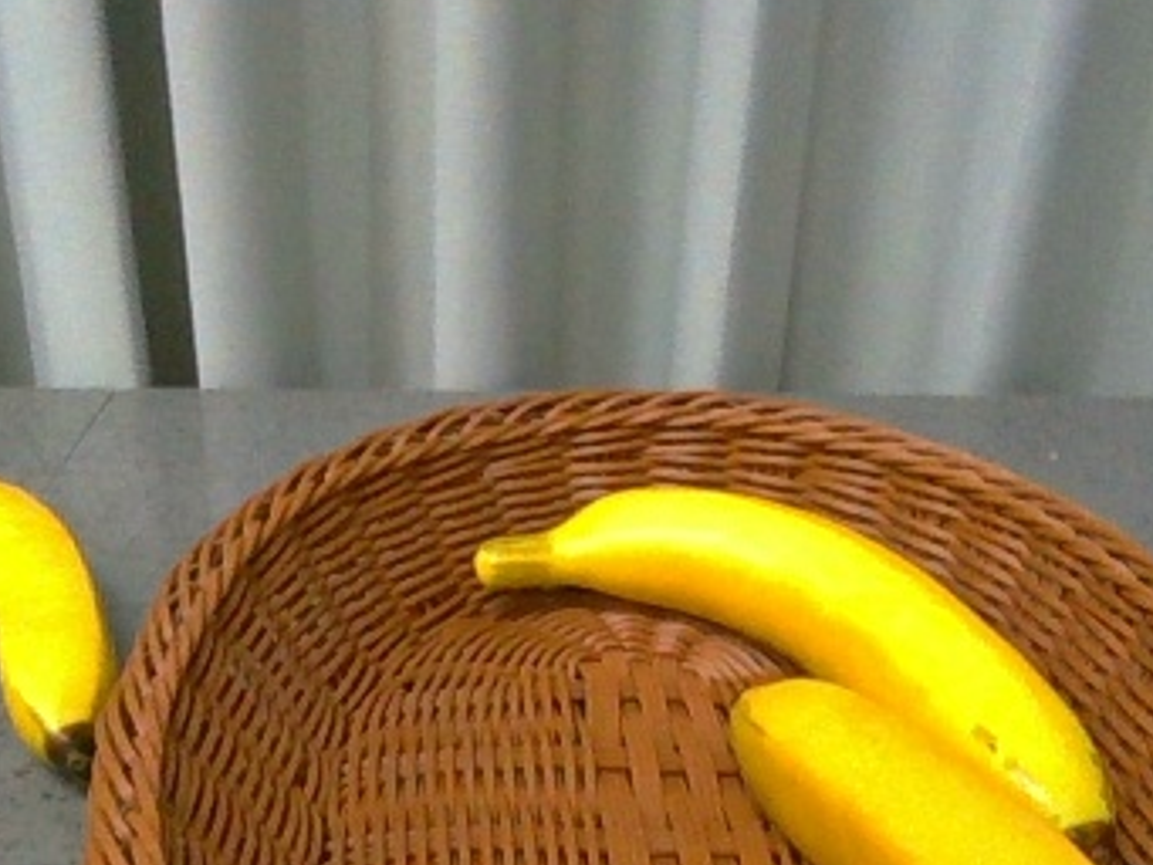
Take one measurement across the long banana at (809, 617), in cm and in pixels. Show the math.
True size ~ 15.8 cm
Edges: (577, 518), (1090, 737)
Size in pixels = sqrt((1090 - 577)**2 + (737 - 518)**2) = 558 px
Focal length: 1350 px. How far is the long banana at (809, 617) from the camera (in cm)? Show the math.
Depth = focal length * true size / size in pixels = 1350 * 15.8 / 558 = 38.2 cm
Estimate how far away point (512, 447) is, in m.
0.425
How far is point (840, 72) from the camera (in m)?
0.607
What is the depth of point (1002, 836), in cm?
28.1
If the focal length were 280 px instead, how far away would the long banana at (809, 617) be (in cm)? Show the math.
Depth = focal length * true size / size in pixels = 280 * 15.8 / 558 = 7.9 cm
